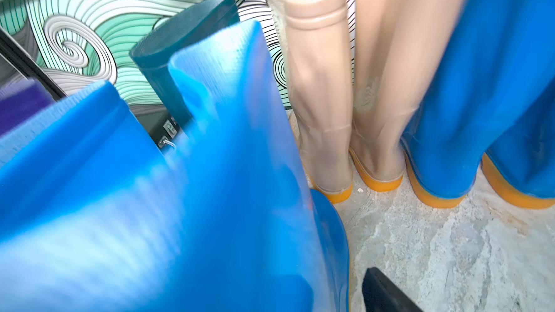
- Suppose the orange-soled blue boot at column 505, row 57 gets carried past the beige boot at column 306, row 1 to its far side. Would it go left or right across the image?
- Left
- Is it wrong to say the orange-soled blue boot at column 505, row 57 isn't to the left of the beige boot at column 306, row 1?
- No
